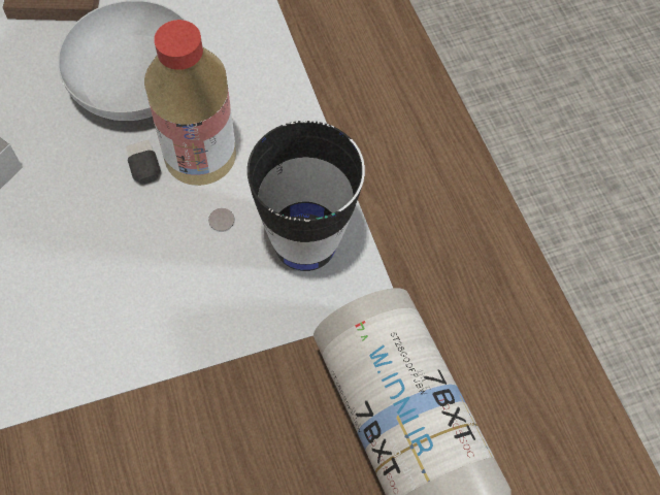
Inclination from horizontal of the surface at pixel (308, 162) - 82 deg
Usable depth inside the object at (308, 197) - 10 centimeters
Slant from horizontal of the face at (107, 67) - 0 deg
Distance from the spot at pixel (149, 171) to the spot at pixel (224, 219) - 7 centimeters
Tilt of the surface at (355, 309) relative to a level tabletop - 15 deg
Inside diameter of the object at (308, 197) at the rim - 7 centimeters
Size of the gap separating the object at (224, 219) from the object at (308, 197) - 3 centimeters
